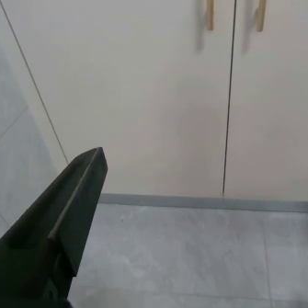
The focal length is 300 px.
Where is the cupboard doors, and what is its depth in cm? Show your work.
Location: (132, 101)
Edges: (42, 98), (227, 98)
Size in the image = 227 - 42 = 185 px
Real size ≈ 37.8 cm
Distance from the camera = focal length · real size / size in the image = 300 · 37.8 / 185 = 61.3 cm
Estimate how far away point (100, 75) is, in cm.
56.7
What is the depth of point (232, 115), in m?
0.615
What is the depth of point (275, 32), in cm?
49.3
